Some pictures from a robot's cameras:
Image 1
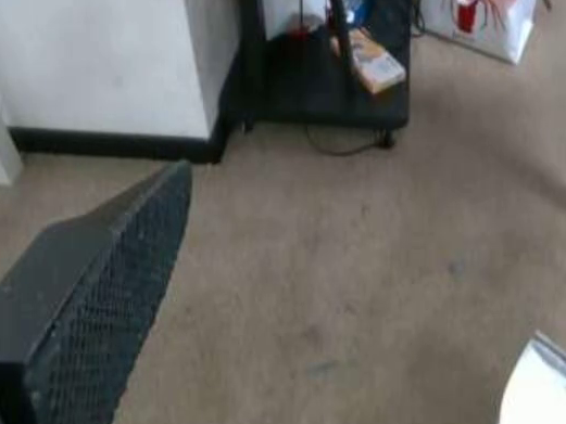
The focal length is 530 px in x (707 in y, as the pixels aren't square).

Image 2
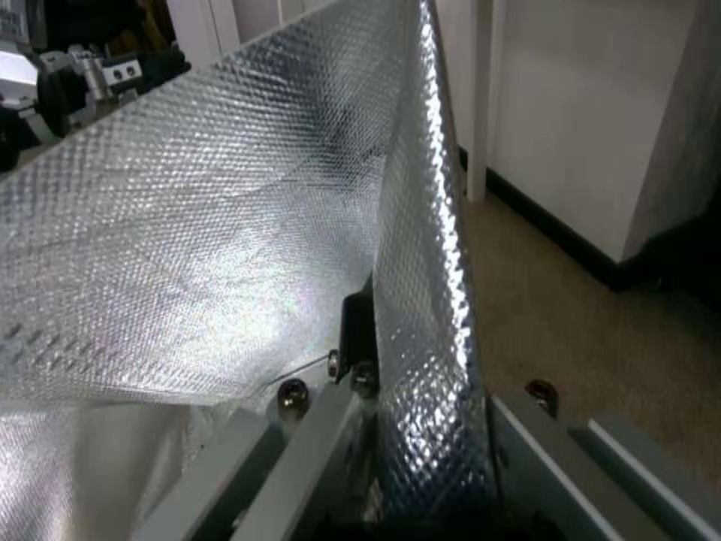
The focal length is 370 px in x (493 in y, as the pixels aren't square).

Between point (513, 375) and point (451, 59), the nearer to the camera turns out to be point (513, 375).
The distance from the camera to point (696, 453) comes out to 0.589 metres.
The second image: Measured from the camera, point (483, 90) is 0.994 metres away.
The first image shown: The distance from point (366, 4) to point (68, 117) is 0.744 metres.
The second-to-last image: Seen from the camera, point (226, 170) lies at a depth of 1.171 metres.
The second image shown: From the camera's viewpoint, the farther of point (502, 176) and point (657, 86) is point (502, 176).
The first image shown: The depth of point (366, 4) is 1.365 metres.
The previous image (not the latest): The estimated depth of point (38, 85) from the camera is 1.166 metres.
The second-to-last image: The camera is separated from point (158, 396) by 0.884 metres.
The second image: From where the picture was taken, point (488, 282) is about 0.897 metres away.
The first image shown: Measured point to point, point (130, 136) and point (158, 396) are 0.480 metres apart.
